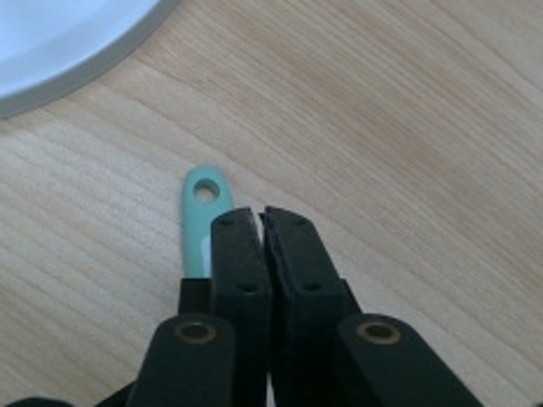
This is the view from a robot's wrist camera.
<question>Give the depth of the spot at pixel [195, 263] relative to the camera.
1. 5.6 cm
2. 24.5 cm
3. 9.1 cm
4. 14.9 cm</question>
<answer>4. 14.9 cm</answer>
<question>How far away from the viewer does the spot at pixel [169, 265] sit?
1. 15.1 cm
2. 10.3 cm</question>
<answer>1. 15.1 cm</answer>
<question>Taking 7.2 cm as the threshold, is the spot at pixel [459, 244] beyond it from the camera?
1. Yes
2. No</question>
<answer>1. Yes</answer>
